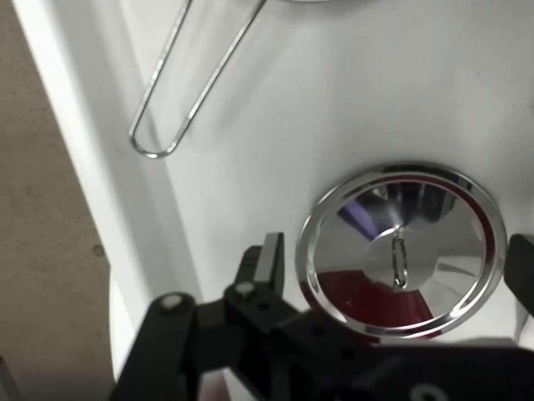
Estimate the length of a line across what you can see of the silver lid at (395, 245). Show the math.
Physical size ≈ 9.9 cm
Edges: (319, 200), (487, 300)
Apparent size = √((487 − 319)² + (300 − 200)²) = 196 px
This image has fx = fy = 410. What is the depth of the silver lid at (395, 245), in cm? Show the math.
Distance from the camera = focal length × physical size ÷ apparent size = 410 × 9.9 ÷ 196 = 20.7 cm
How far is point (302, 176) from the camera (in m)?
0.189
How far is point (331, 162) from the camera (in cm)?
18.6
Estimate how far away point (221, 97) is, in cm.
17.7
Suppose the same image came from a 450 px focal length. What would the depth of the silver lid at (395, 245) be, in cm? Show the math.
Distance from the camera = focal length × physical size ÷ apparent size = 450 × 9.9 ÷ 196 = 22.7 cm
